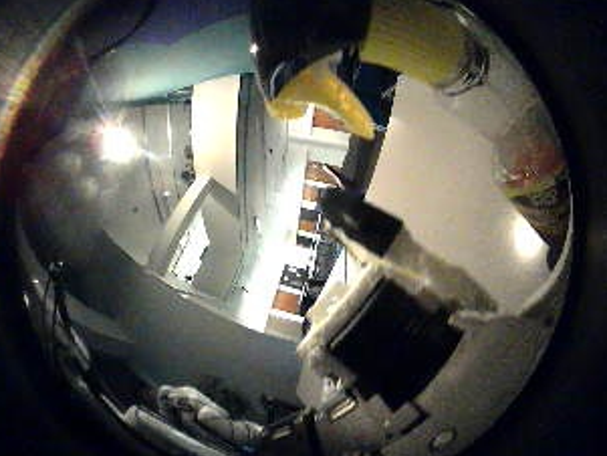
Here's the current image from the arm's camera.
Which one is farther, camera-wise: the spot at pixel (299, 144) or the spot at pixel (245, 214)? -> the spot at pixel (299, 144)
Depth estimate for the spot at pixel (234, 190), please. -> 3.39 m
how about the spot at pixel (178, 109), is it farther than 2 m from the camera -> yep
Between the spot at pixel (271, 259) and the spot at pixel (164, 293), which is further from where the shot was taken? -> the spot at pixel (271, 259)
